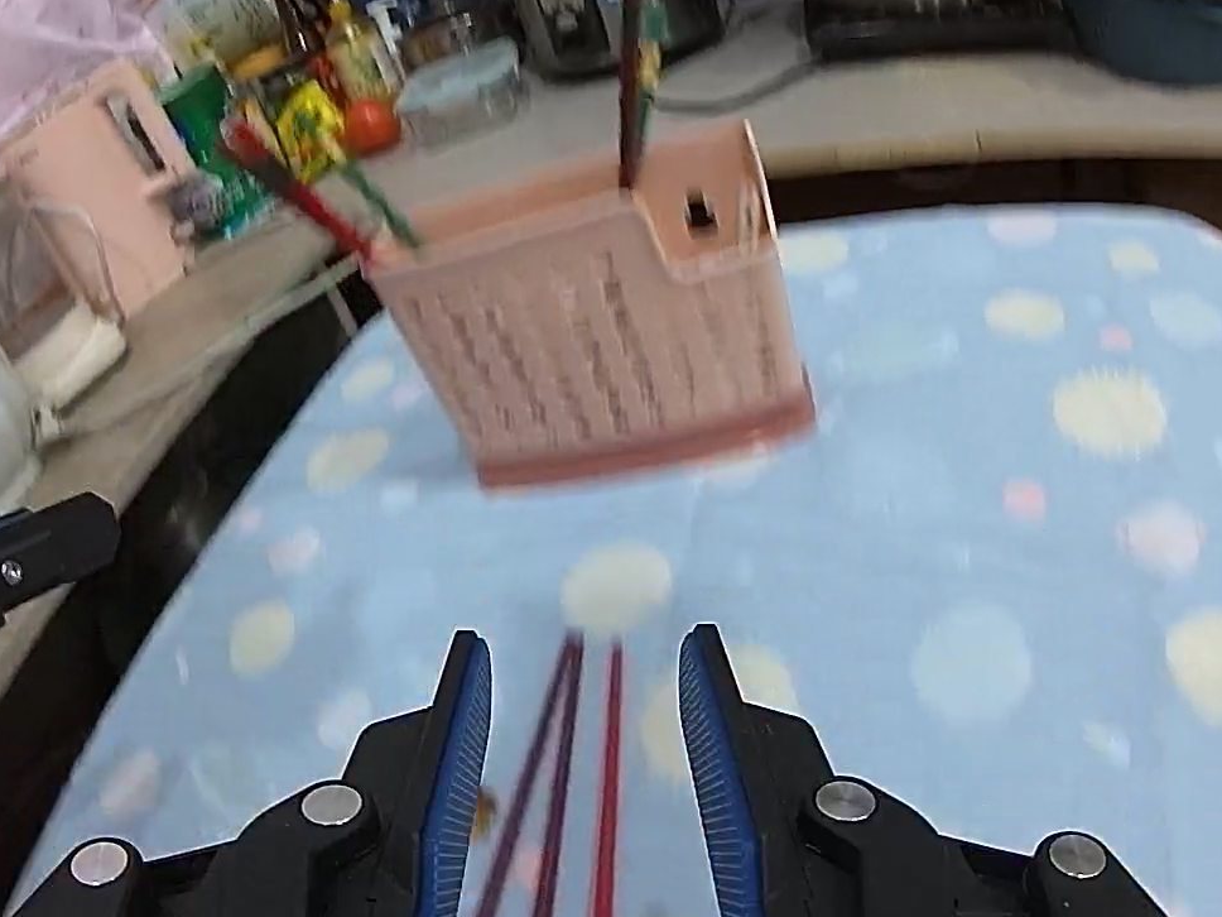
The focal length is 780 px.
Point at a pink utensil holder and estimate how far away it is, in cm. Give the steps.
Location: (588, 329)
Edge pixels: (422, 367), (781, 273)
Size in the image = √((781 - 422)² + (367 - 273)²) = 371 px
Actual size ≈ 17.9 cm
Depth = focal length · actual size / size in the image = 780 · 17.9 / 371 = 37.6 cm
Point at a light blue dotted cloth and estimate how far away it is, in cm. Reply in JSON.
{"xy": [1079, 562], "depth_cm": 27.1}
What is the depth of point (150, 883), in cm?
6.5
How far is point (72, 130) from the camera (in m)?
0.60
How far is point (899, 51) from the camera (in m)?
0.66
